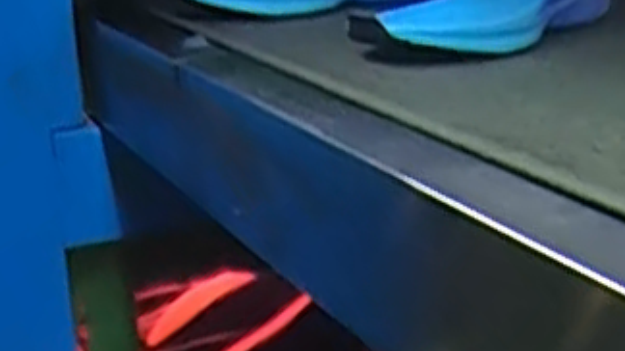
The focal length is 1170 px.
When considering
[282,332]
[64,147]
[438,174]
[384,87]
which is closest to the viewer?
[438,174]

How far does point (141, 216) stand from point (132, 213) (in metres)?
0.011

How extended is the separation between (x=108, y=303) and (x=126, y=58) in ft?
1.092

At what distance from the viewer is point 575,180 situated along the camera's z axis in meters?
0.490

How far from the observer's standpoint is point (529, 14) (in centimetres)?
79.5

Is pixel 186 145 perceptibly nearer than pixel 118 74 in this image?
Yes

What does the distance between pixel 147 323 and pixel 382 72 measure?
26.83 inches

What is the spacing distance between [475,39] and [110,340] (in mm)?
549

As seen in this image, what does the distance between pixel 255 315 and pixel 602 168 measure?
2.762 ft

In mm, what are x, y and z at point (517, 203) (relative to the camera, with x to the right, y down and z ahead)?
(79, 11, 446)

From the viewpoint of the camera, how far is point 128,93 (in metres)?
0.874

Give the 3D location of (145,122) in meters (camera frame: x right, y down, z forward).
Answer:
(-0.121, -0.038, 0.848)

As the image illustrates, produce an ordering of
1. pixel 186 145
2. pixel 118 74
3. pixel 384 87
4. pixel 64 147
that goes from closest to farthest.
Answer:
1. pixel 384 87
2. pixel 186 145
3. pixel 118 74
4. pixel 64 147

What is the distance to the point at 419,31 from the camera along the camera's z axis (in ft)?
2.436

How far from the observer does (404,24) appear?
29.29 inches

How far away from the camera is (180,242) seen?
1.092 m

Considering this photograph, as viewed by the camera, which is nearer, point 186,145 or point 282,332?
point 186,145

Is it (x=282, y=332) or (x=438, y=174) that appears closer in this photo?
(x=438, y=174)

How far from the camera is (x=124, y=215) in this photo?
1.009 m

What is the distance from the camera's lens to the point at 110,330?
1132mm

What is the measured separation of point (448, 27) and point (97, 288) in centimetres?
49.1

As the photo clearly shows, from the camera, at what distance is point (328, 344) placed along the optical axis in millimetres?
1157

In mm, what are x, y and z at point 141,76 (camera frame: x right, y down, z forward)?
(-122, -71, 840)
